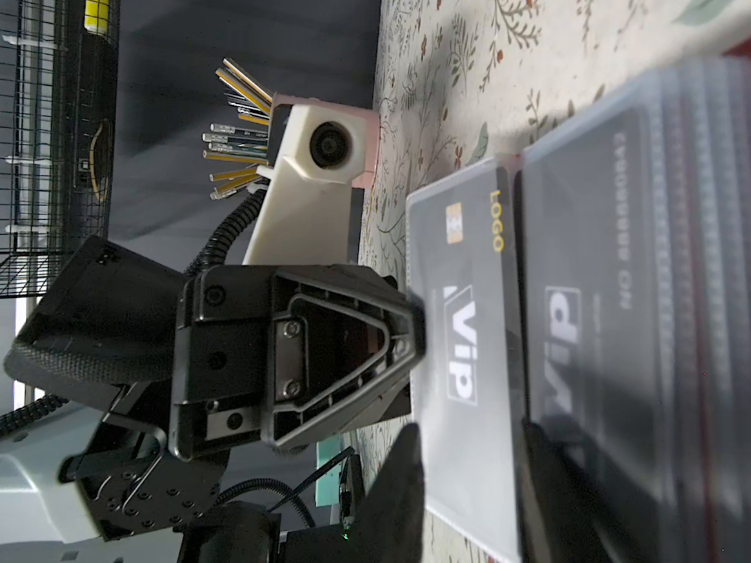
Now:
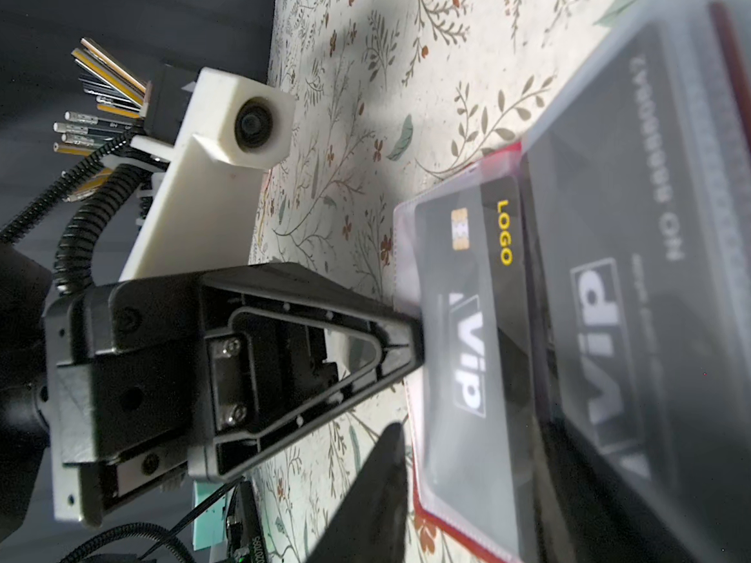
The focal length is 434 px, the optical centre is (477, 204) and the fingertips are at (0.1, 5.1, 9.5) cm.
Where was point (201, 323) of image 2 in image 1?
[272, 306]
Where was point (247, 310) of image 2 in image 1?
[301, 297]
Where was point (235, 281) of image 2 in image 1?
[299, 272]
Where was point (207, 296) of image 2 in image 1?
[278, 284]
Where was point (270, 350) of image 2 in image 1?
[326, 338]
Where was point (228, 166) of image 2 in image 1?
[311, 181]
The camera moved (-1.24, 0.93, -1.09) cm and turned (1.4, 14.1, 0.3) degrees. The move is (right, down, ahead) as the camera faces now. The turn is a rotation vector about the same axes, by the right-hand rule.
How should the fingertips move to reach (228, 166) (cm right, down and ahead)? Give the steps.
Same point in image 1: (311, 181)
Lens distortion: small
Corrected for the turn = (311, 181) rotated by (-1.4, -14.1, -0.3) degrees = (173, 190)
Parallax in x = 173 - 228 = -55 px
Pixels from centre = 173 - 477 = -304 px
Depth = (focal length · move right - pixels from centre · move ahead) / parallax = (434 · (-1.24) - (-304) · (-1.09)) / (-55) = (-538.16 - 331.36) / (-55) = -869.52 / (-55) = 15.8 cm
Right of the camera = (x - centre x) · depth / focal length = (228 - 477) · 15.8 / 434 = -9.1 cm
Down from the camera = (y - centre y) · depth / focal length = (166 - 204) · 15.8 / 434 = -1.4 cm
From the fingertips = (right, down, depth) - fingertips = (-9.1, -1.4, 15.8) - (0.1, 5.1, 9.5) = (-9.2, -6.5, 6.3) cm
Is that point where the fingertips would close? no
